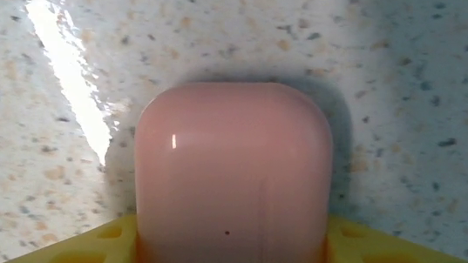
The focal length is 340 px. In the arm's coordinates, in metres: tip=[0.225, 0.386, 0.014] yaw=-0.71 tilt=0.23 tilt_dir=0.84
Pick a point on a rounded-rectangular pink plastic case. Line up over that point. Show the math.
Rounded-rectangular pink plastic case: pixel (234, 199)
Spot straight below the gripper: (231, 233)
Gap right in the picture: about 0.001 m
Gap up in the picture: about 0.019 m
Picture right, in the arm's axes = (cos(yaw), sin(yaw)) = (cos(-0.71), sin(-0.71)) = (0.758, -0.652)
Picture up, in the arm's axes = (-sin(yaw), cos(yaw)) = (0.652, 0.758)
Move = gap right * picture right + gap up * picture up = 0.001 * (0.758, -0.652) + 0.019 * (0.652, 0.758) = (0.013, 0.014) m
Target = tip + move = (0.225, 0.386) + (0.013, 0.014) = (0.238, 0.400) m
Distance to move = sqrt(0.013^2 + 0.014^2) = 0.019 m
Lined up before moving (within 0.02 m)? 0.019 < 0.02, so yes
